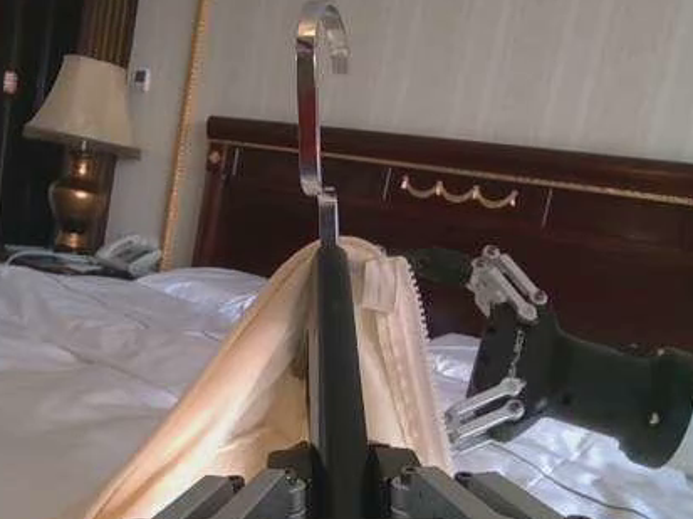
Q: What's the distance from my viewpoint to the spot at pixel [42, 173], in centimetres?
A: 346.7
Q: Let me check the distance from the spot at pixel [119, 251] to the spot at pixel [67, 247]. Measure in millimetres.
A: 284
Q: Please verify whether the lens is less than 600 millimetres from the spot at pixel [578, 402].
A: Yes.
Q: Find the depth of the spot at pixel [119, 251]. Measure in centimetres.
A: 234.0
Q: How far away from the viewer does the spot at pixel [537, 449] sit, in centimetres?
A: 92.8
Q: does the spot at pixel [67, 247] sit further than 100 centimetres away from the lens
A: Yes.
